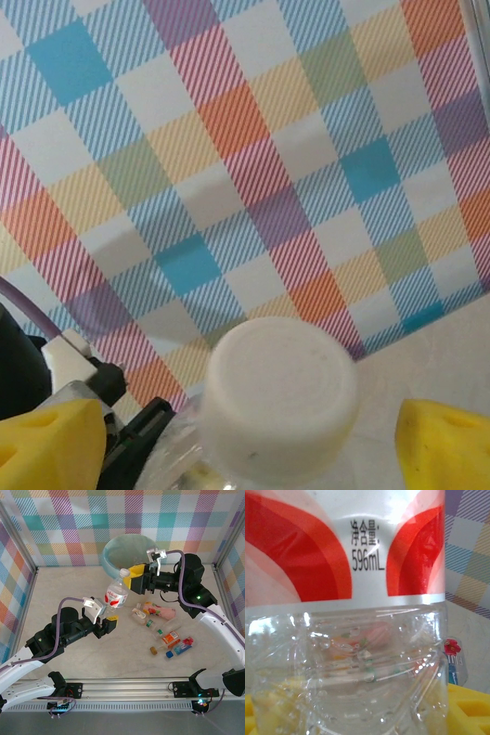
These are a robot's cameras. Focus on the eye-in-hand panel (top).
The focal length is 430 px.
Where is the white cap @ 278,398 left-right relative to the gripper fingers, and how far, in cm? right by 0.5
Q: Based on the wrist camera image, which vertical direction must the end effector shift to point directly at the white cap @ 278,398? up
